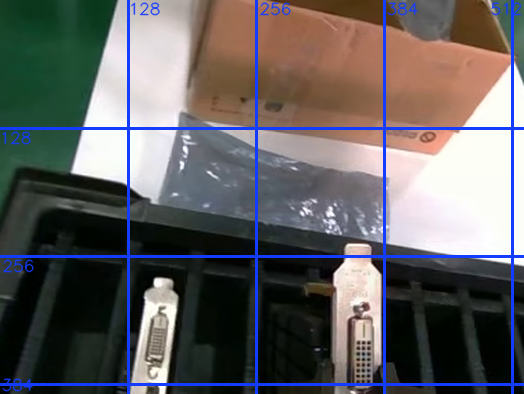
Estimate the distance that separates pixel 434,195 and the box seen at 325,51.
About 22.5 cm.
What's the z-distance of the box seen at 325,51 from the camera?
About 50.9 cm.
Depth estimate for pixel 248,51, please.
About 50.7 cm.
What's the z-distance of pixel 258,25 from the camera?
About 48.1 cm.
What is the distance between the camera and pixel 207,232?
About 33.8 cm.
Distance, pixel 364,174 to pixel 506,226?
About 19.4 cm.
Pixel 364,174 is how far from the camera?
About 58.7 cm.
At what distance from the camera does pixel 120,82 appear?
About 59.3 cm.
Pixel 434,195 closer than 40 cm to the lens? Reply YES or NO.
NO.
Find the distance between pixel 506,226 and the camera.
About 62.0 cm.
